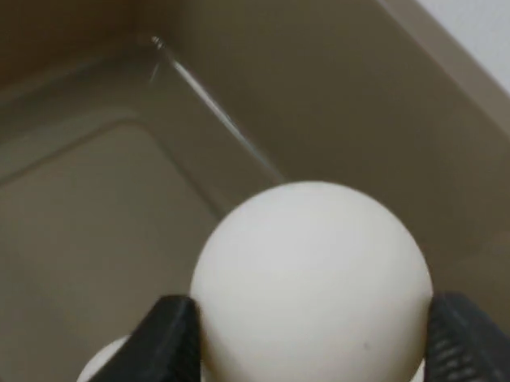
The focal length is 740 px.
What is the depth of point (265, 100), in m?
0.314
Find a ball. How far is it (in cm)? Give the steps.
Position in the image: (313, 289)
Endpoints: (201, 327), (430, 284)
Apparent size = √((430 - 201)² + (327 - 284)²) = 233 px
Physical size ≈ 3.7 cm
Distance = focal length · physical size / apparent size = 740 · 3.7 / 233 = 11.8 cm
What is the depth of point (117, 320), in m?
0.261
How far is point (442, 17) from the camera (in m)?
0.277
